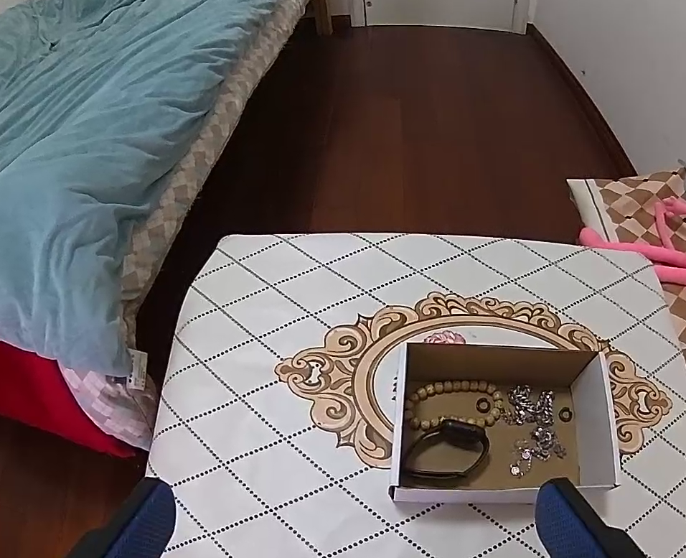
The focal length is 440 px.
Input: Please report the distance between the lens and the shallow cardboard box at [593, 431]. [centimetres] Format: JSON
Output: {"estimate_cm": 31.6}
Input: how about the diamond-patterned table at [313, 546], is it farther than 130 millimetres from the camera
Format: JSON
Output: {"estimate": true}
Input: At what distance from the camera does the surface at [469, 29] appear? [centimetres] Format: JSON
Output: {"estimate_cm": 206.6}
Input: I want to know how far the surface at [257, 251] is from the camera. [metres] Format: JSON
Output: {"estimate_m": 0.523}
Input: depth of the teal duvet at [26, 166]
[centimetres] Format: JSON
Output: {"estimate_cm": 43.2}
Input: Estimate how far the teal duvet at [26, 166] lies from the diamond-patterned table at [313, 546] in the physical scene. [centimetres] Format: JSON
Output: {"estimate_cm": 53.4}
